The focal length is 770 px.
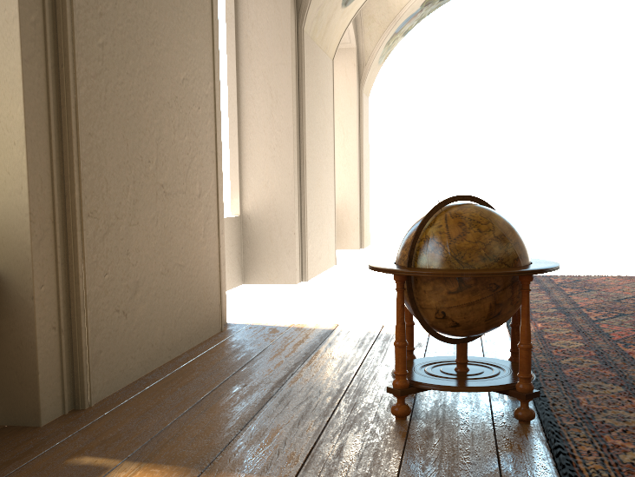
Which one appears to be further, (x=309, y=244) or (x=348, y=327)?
(x=309, y=244)

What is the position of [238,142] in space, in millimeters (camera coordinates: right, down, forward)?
(-1292, -1550, 12613)

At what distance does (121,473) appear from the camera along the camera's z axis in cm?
404

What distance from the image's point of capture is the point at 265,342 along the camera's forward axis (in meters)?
7.64

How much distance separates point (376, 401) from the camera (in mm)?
5393

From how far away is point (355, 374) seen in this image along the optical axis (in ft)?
20.5

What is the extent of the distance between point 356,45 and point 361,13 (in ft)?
2.70

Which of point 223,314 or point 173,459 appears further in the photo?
point 223,314

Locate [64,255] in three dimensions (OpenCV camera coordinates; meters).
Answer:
(-1.72, 0.11, 5.26)

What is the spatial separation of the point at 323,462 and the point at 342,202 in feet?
53.7

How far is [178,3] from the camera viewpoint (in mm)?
7208

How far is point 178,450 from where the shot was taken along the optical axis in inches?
173

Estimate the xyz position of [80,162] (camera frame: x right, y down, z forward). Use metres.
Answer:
(-1.62, -0.52, 5.29)

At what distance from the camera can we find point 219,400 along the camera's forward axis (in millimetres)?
5495

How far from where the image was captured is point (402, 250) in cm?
512

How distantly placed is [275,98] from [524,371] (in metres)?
8.57

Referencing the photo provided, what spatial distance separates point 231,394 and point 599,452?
2.64 meters

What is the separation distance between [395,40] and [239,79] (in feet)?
31.6

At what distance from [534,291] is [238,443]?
7482mm

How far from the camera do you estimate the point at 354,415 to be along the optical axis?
5.06 metres

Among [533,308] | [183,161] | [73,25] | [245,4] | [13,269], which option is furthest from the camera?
[245,4]

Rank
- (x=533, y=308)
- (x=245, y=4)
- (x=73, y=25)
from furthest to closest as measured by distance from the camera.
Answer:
(x=245, y=4)
(x=533, y=308)
(x=73, y=25)
